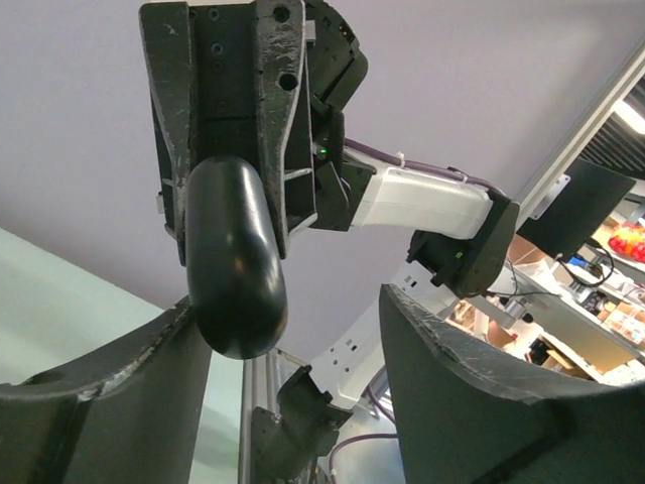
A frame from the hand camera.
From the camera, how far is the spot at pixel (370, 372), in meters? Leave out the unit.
0.529
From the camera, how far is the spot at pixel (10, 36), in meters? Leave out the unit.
0.637
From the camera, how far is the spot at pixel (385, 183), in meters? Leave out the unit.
0.374
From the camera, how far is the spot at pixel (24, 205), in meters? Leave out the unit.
0.714
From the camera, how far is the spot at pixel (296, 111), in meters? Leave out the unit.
0.203
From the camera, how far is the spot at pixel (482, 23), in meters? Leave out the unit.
0.732
